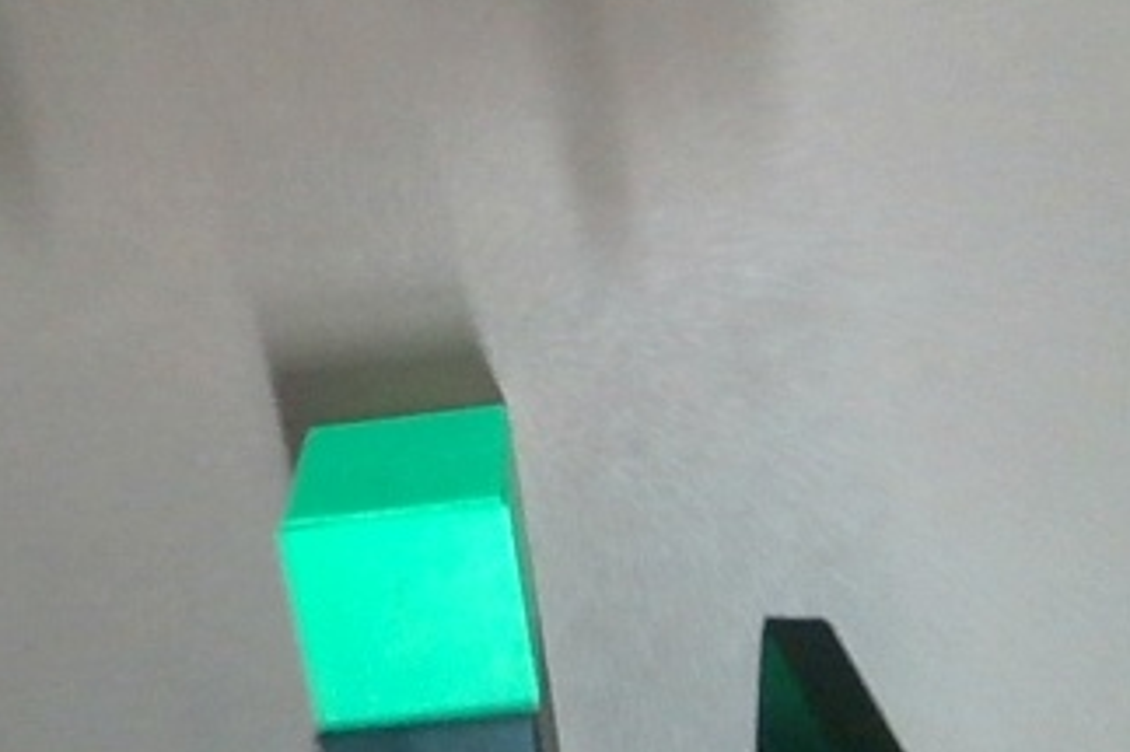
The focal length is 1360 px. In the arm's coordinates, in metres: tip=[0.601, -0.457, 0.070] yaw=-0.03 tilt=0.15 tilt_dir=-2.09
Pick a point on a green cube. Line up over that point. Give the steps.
Green cube: at (411, 613)
Where the gripper would land: (368, 677)
Offset right in the image ≈ 0.006 m
Offset up in the image ≈ 0.008 m
Image right, in the arm's axes = (cos(yaw), sin(yaw)) = (cos(-0.03), sin(-0.03)) = (1.000, -0.030)
Image up, in the arm's axes = (-sin(yaw), cos(yaw)) = (0.030, 1.000)
Move = offset right × image right + offset up × image up = 0.006 × (1.000, -0.030) + 0.008 × (0.030, 1.000) = (0.006, 0.008) m
New position = tip + move = (0.601, -0.457) + (0.006, 0.008) = (0.607, -0.449) m
Distance to move = √(0.006² + 0.008²) = 0.010 m
Lined up before moving (within 0.02 m)? 0.010 < 0.02, so yes
